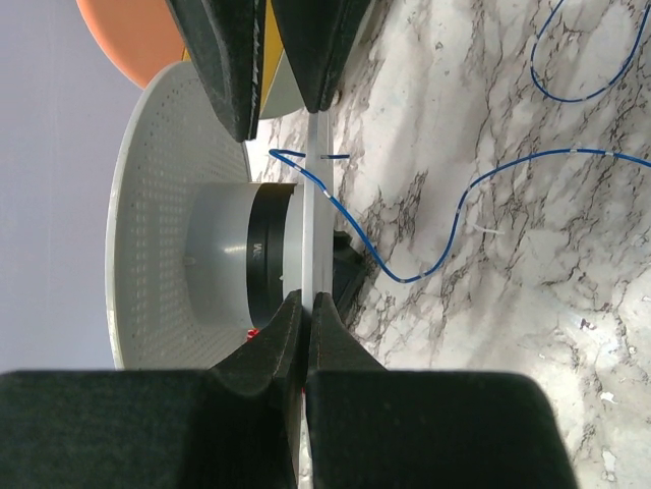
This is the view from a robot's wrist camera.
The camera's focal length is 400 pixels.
From the camera, how far is pixel (265, 256) in inches? Along the camera's viewing axis, pixel (265, 256) is 6.9 inches out.
Tell me if pixel (24, 292) is nearer to the camera than 14 inches. No.
How far off is pixel (164, 220) from whoever took this picture in inches? Relative to the camera, pixel (164, 220) sits at a depth of 6.1 inches.
